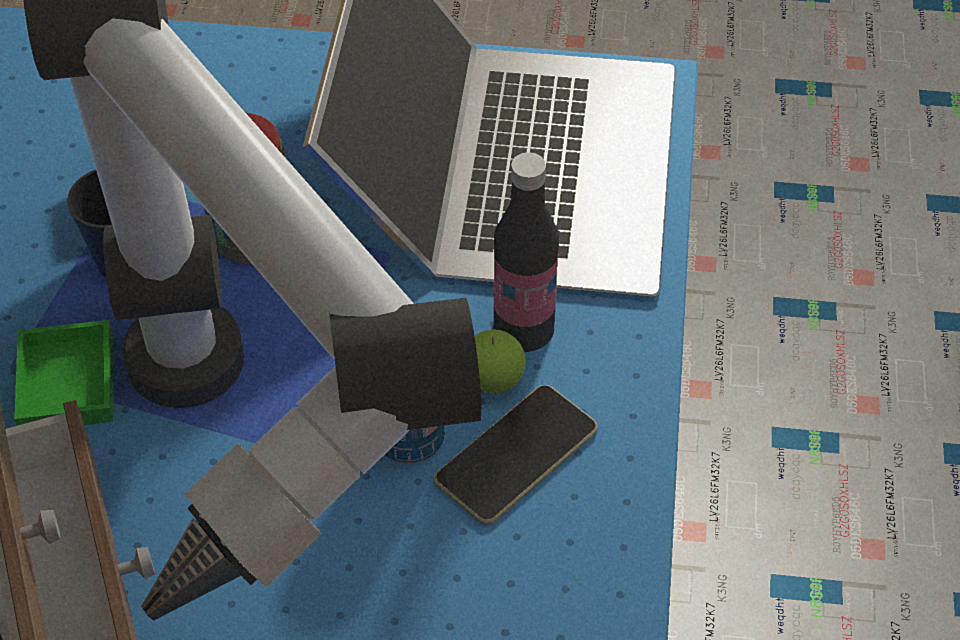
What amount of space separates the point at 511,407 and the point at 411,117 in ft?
1.10

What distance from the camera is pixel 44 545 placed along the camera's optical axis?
4.777 ft

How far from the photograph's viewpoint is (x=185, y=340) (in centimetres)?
152.9

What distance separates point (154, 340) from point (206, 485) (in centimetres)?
43.7

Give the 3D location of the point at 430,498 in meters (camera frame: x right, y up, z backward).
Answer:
(-0.045, -0.163, -1.508)

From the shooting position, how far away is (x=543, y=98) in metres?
1.81

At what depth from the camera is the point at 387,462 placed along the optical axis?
1533 mm

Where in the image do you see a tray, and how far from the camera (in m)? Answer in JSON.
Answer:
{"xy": [65, 372], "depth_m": 1.595}

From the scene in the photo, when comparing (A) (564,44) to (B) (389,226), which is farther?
(A) (564,44)

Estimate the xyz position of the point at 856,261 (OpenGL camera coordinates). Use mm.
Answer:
(610, 95, -2682)

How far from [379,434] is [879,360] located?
1.61m

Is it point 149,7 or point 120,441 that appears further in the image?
point 120,441

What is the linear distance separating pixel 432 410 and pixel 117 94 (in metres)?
0.33

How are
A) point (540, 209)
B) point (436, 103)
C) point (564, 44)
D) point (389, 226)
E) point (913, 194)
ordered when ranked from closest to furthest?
point (540, 209), point (389, 226), point (436, 103), point (913, 194), point (564, 44)

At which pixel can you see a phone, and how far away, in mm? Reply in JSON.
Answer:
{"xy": [515, 454], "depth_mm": 1528}

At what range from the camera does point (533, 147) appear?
1.77m

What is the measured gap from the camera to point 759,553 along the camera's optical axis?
7.691ft

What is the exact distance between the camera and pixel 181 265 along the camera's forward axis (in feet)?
4.76

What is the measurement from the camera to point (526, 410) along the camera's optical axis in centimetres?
155.9
